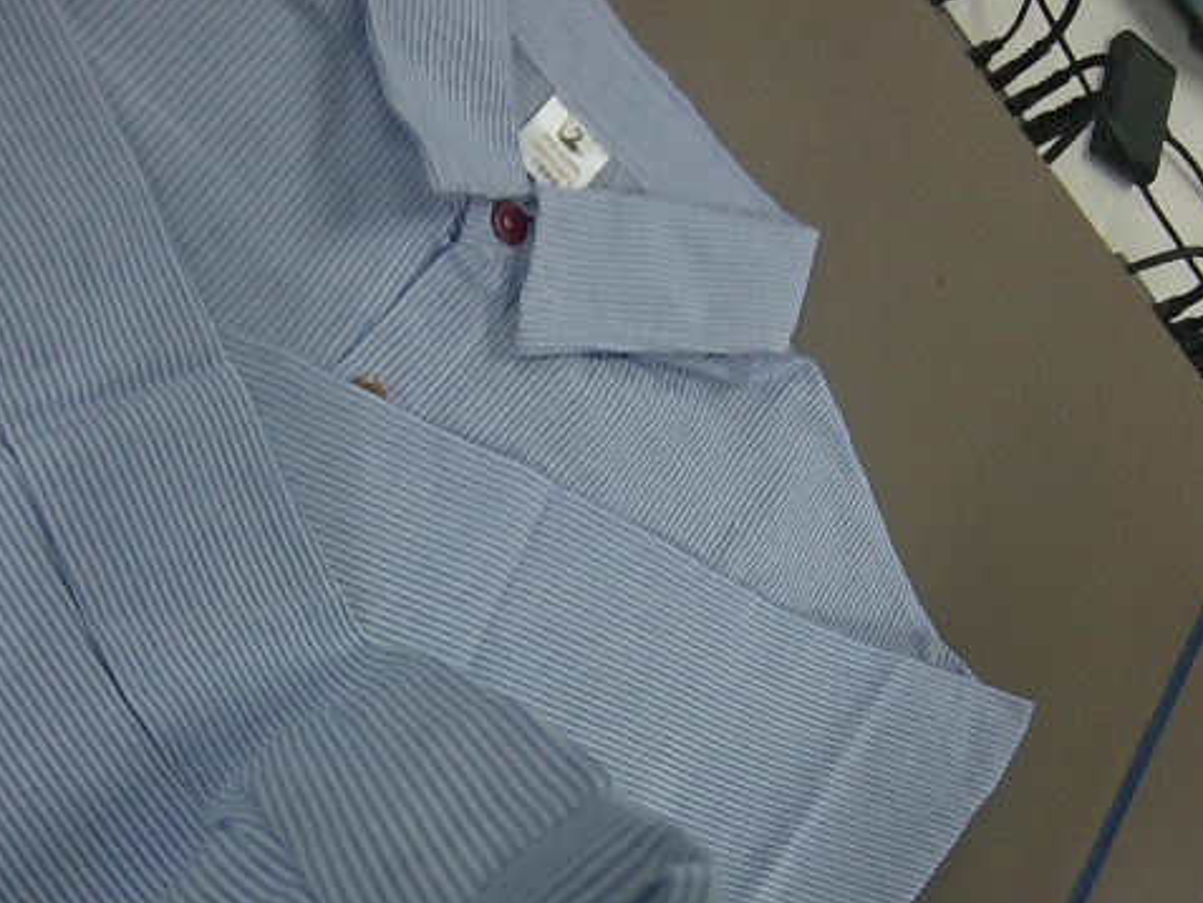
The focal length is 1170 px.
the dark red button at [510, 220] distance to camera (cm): 34.5
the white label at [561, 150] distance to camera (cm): 35.6
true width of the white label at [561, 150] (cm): 2.6
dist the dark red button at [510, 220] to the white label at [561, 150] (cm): 3.2
